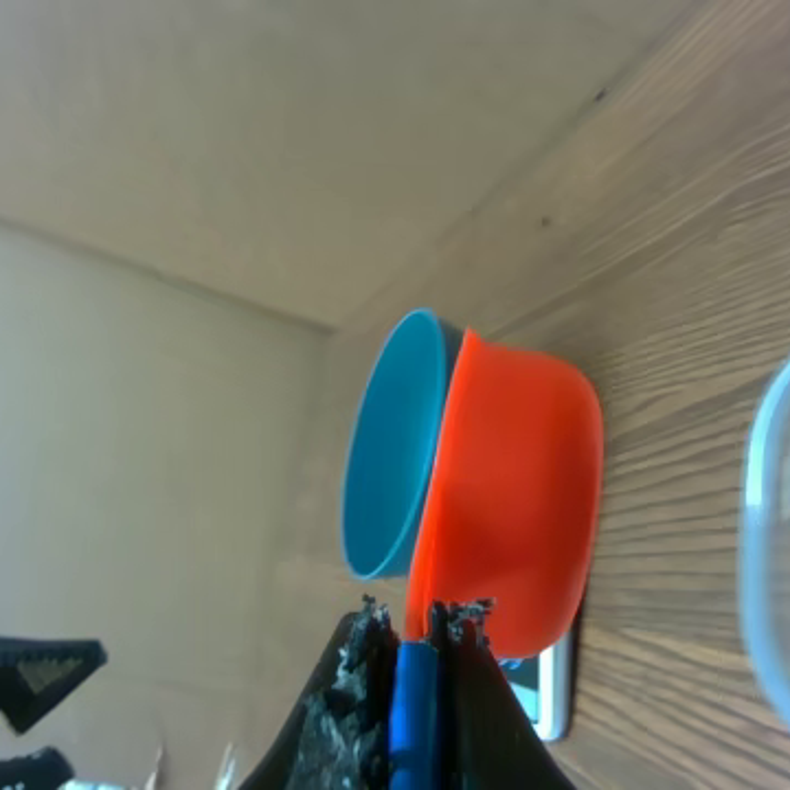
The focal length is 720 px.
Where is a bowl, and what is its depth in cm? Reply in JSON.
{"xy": [404, 393], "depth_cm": 50.7}
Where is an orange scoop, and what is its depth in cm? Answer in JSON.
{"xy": [508, 534], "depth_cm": 11.9}
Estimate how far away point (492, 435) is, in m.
0.124
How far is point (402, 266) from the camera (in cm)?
90.3
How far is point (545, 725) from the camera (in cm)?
36.4
